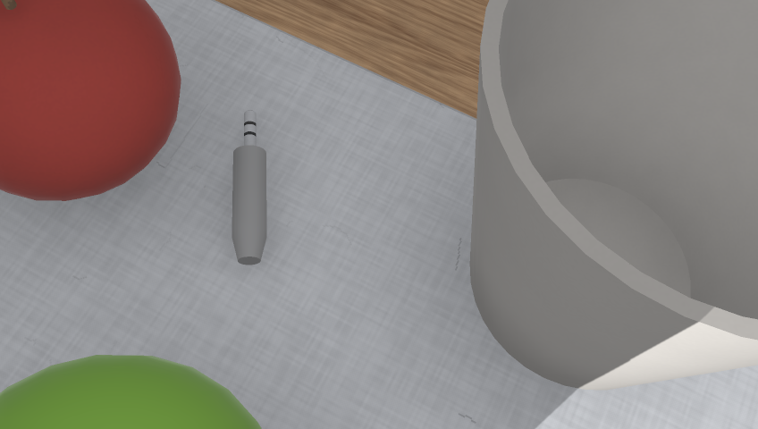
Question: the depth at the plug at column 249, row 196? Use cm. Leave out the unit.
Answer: 19.9

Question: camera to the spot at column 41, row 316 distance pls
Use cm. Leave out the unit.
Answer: 19.2

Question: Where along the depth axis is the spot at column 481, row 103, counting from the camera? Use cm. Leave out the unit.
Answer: 12.1

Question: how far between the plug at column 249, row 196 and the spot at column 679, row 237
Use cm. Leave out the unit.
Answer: 12.0

